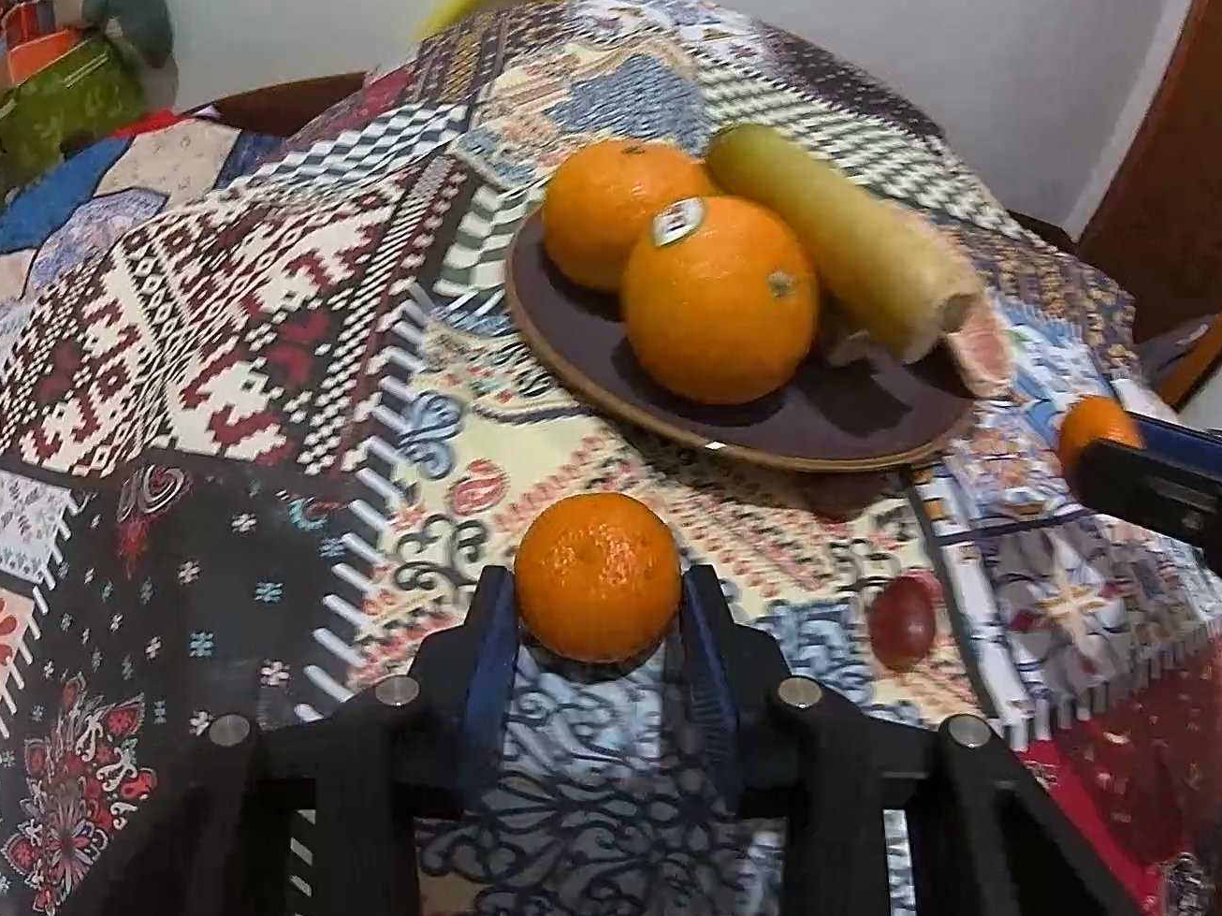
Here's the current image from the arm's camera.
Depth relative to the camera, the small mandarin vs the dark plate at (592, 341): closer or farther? closer
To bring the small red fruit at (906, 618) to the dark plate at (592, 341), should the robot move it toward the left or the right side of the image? left
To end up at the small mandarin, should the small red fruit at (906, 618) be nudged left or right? left
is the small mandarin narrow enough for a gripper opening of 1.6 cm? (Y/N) N
